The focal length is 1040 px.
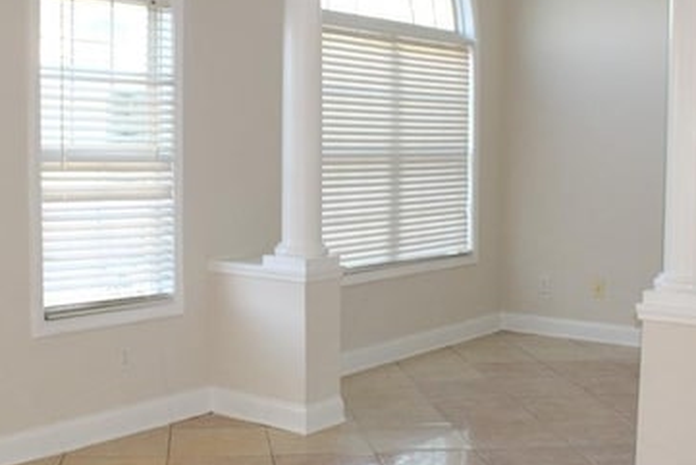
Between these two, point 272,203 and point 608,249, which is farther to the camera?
point 608,249

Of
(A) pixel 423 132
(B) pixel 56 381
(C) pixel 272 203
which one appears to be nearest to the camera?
(B) pixel 56 381

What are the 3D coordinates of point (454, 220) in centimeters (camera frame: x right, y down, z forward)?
(72, -8, 709)

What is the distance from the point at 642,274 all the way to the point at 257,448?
10.8 ft

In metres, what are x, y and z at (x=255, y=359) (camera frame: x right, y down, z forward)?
(-0.46, 0.63, 5.11)

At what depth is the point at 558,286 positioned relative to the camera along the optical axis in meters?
7.24

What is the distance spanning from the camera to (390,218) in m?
6.52

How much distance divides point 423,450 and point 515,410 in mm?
883

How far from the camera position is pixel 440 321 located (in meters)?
6.91

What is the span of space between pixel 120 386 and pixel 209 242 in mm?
859

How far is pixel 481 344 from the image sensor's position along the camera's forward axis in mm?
6990

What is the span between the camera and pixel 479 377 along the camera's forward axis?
20.0 feet

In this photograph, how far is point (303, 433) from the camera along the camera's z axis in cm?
491

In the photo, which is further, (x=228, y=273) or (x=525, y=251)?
(x=525, y=251)

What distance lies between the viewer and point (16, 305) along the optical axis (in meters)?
4.37

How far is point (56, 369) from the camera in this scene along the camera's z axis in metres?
4.56

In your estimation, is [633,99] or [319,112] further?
[633,99]

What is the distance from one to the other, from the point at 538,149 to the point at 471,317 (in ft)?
4.11

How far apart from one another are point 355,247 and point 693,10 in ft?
9.33

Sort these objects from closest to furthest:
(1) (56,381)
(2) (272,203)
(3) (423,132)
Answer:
(1) (56,381) < (2) (272,203) < (3) (423,132)

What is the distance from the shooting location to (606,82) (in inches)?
273

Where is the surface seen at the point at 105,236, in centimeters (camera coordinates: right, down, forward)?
(-112, 2, 474)

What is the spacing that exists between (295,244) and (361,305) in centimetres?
133
